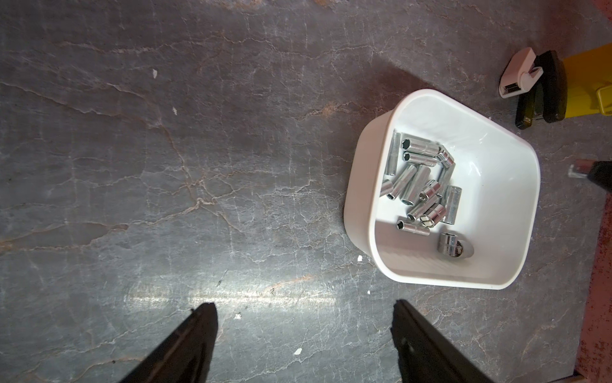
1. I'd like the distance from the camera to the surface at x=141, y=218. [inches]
Roughly 6.9 in from the viewpoint.
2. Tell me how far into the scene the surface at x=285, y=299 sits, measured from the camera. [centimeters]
I'd estimate 22.3 cm.
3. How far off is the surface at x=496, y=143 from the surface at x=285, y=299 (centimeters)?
Somewhere around 29.9 cm.
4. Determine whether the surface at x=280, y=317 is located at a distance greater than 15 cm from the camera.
Yes.
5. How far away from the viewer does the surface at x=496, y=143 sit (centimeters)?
25.7 cm, roughly.
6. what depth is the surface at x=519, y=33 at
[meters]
0.334 m from the camera.
